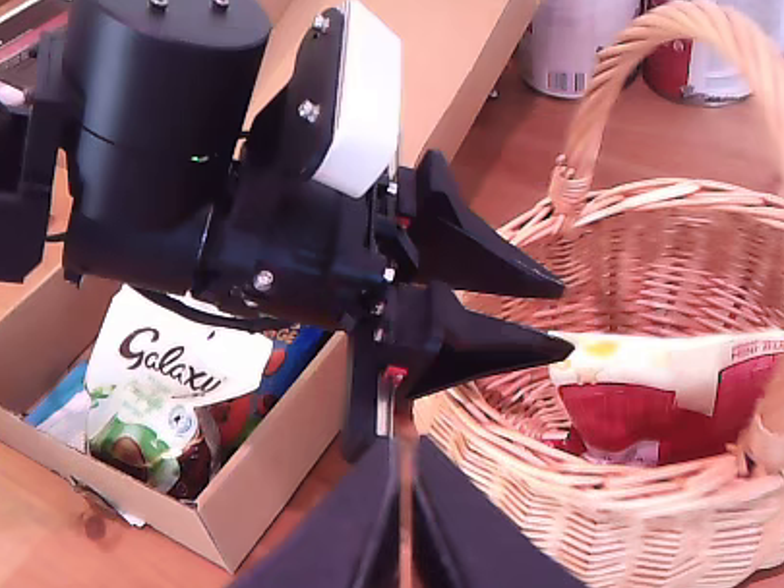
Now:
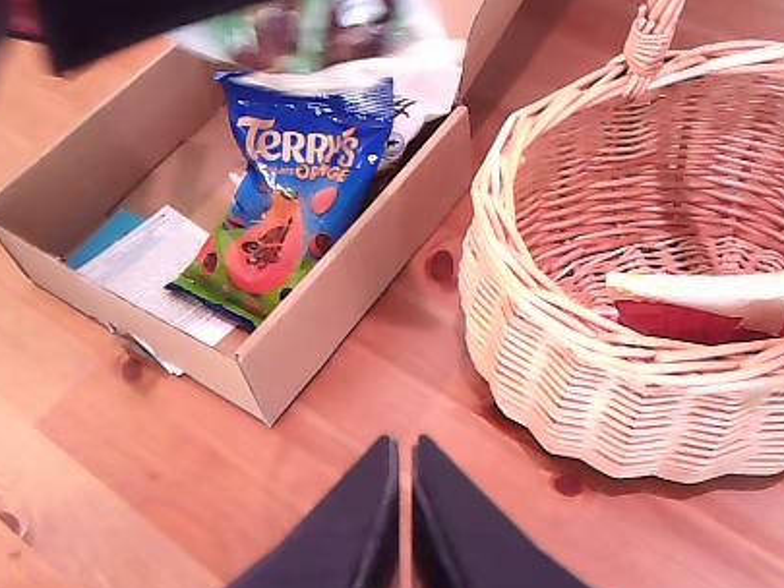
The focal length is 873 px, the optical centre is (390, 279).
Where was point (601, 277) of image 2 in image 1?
[549, 402]
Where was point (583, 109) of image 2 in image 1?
[519, 247]
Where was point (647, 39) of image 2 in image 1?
[568, 183]
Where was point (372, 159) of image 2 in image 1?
hidden
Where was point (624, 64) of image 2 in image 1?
[550, 206]
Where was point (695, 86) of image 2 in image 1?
[617, 221]
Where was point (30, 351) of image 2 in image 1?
out of view
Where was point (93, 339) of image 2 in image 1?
[55, 496]
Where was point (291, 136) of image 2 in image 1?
hidden
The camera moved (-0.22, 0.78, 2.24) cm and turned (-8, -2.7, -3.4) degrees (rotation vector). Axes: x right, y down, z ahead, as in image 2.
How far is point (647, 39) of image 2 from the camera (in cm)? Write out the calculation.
Same point in image 1: (568, 183)
Lens distortion: small
Corrected for the turn = (568, 183) rotated by (8, 2.7, 3.4) degrees = (626, 68)
Parallax in y = 68 - 39 = 29 px
Pixels from centre = 68 - 279 = -211 px
Depth = (focal length × move down - pixels from centre × move ahead) / parallax = (873 × 0.78 - (-211) × 2.24) / 29 = (680.94 - (-472.64)) / 29 = 1153.58 / 29 = 39.8 cm
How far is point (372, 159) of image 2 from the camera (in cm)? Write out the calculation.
Same point in image 1: hidden, so can't triangulate
Depth ≈ 46.8 cm
